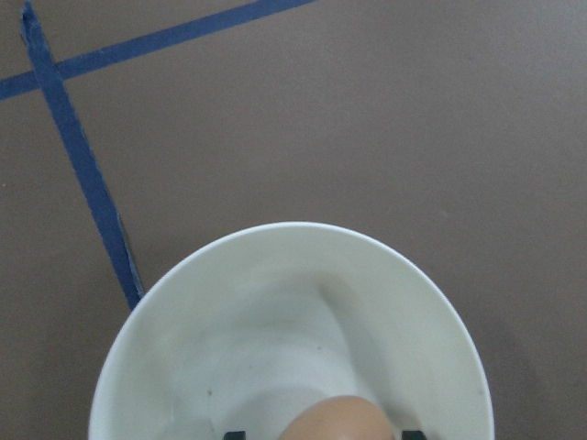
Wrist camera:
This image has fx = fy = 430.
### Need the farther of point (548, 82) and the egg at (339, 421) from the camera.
point (548, 82)

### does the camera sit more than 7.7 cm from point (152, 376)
yes

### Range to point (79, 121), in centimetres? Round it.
around 19 cm

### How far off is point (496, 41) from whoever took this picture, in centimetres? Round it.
around 23 cm

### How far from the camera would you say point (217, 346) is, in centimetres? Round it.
around 17 cm

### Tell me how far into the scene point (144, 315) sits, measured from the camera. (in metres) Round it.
around 0.13 m

